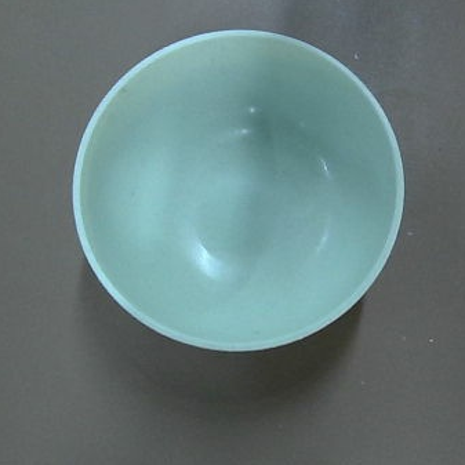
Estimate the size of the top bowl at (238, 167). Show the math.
Actual size ≈ 13.4 cm
Opposite edges: (73, 190), (403, 190)
Apparent size = 403 - 73 = 330 px
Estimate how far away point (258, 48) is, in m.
0.277
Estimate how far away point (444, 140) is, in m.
0.324
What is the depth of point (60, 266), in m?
0.309
